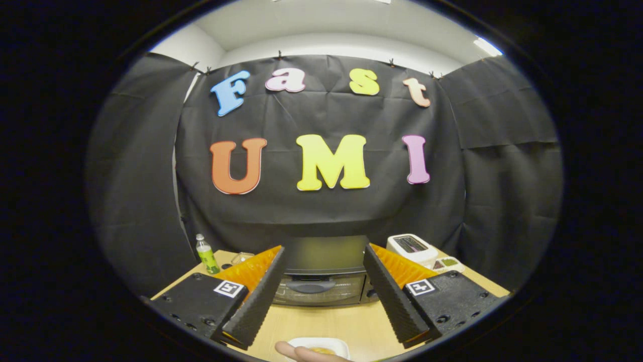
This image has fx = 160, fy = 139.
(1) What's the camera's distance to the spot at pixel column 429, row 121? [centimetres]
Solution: 81.3 cm
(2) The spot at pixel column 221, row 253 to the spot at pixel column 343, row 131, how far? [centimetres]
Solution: 94.0 cm
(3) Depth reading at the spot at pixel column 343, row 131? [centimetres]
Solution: 79.9 cm
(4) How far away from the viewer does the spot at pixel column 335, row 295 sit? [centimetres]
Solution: 31.6 cm
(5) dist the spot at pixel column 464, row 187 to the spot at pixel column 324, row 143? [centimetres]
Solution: 95.8 cm
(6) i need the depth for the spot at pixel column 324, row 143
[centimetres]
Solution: 78.1 cm
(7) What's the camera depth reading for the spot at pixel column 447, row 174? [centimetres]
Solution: 80.8 cm
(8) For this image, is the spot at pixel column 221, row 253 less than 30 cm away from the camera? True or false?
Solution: false
